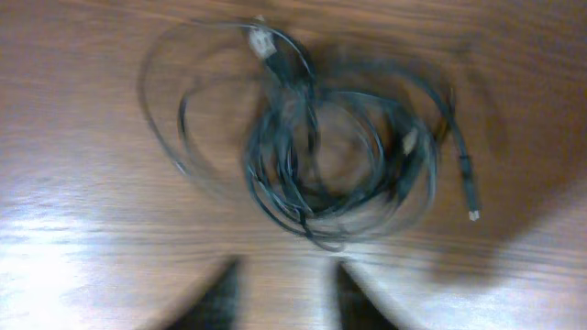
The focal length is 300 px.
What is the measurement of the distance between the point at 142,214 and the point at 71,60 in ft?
0.35

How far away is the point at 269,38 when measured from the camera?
17.7 centimetres

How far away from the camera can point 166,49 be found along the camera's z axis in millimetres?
174

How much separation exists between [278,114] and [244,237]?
9.8cm

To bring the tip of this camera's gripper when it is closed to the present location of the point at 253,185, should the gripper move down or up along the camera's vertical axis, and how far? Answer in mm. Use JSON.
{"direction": "up", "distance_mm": 19}

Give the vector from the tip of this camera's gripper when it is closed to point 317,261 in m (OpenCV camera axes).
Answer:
(0.020, 0.044, 0.145)

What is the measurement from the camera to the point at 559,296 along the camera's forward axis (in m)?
0.28

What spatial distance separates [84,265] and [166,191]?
92mm

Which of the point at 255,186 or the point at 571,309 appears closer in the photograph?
the point at 255,186

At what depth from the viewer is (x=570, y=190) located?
0.24m

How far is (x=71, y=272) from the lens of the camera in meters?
0.23

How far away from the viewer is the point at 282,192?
0.703 ft

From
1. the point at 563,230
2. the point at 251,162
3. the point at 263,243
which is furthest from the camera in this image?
the point at 563,230

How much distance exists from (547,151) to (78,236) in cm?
35.2

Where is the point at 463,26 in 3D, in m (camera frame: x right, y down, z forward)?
(0.105, -0.087, 0.184)

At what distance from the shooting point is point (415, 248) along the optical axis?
0.802ft

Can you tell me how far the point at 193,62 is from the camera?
0.18 m

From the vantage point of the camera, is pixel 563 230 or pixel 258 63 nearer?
pixel 258 63

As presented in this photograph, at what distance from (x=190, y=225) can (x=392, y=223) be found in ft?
0.51

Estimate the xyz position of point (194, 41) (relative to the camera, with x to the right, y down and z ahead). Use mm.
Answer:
(-58, -73, 174)

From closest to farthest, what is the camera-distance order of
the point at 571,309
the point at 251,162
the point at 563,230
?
the point at 251,162 → the point at 563,230 → the point at 571,309

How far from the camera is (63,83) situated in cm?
17.6

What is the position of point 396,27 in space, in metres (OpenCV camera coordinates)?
(0.062, -0.084, 0.180)

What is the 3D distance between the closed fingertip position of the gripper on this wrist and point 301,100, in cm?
12.3

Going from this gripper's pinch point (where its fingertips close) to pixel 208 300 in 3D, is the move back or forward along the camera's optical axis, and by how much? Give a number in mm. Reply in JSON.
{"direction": "back", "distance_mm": 29}

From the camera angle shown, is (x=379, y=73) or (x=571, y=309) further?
(x=571, y=309)

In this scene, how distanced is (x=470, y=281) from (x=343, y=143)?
0.18 meters
